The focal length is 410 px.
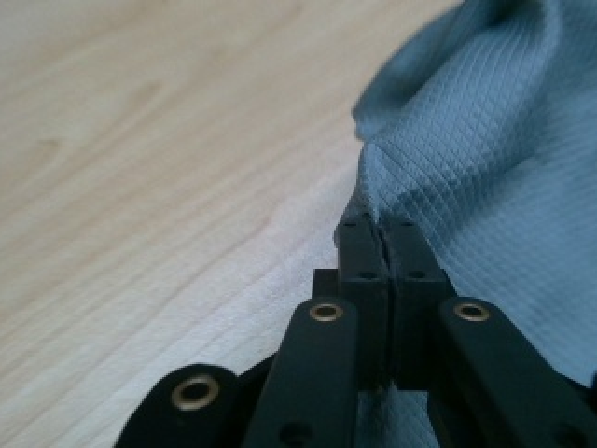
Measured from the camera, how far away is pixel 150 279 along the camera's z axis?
0.146m

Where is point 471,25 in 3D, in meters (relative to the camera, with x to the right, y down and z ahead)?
(0.055, -0.063, 0.124)

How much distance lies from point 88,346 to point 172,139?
87 millimetres

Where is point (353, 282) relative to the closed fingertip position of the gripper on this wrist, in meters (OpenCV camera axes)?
(-0.009, 0.004, -0.035)

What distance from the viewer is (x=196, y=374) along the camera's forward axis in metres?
0.063

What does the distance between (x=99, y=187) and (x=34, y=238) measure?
0.029 m

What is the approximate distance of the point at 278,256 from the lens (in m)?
0.143

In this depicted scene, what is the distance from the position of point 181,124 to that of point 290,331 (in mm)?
137

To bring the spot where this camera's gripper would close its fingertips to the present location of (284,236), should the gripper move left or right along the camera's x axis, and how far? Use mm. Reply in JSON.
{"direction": "left", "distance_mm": 24}

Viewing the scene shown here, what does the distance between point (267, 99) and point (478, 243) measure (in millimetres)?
111

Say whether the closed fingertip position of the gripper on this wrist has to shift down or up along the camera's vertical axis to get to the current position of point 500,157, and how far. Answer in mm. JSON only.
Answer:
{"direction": "up", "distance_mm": 27}

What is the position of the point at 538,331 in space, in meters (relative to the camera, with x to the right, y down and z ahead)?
(0.062, 0.028, 0.100)

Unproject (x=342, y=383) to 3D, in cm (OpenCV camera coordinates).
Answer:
(0.6, 2.2, 5.5)

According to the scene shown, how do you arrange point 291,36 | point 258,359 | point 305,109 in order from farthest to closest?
point 291,36
point 305,109
point 258,359

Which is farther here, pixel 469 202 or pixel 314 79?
pixel 314 79

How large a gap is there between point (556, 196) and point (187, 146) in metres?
0.140

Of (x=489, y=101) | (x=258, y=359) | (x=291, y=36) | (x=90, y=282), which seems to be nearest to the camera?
(x=489, y=101)

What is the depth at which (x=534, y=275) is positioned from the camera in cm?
10.8

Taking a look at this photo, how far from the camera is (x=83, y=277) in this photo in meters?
0.150

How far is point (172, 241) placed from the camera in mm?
152

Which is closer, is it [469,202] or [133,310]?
[469,202]

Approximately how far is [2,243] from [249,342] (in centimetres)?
10.5

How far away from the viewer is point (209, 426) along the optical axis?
0.053 m

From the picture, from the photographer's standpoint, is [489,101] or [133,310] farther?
[133,310]

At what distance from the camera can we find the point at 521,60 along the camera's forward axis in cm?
10.7

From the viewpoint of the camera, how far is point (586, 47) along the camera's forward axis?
0.419 feet

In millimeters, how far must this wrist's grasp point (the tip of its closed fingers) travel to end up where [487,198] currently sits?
41
